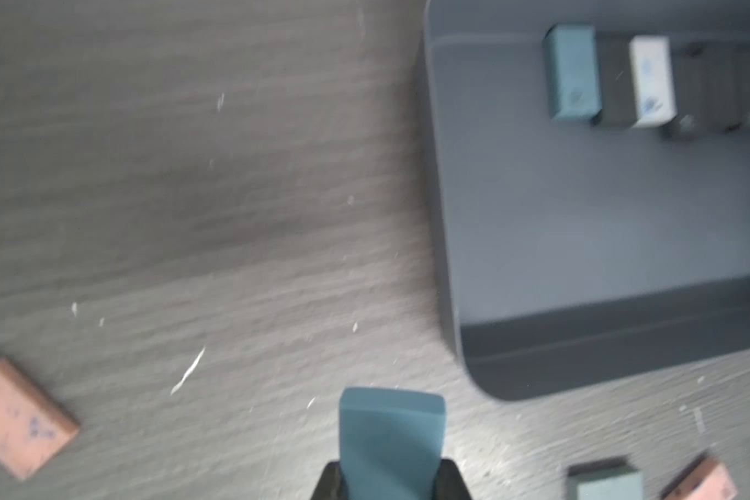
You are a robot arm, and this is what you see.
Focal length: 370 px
Operator: Tell me how far into the scene the blue eraser at (x=569, y=43) sits, measured from the camera.
Robot: The depth is 8.2 inches.
Operator: Set the gripper width for the blue eraser at (x=569, y=43): how wide is it?
Robot: My estimate is 1.1 inches.
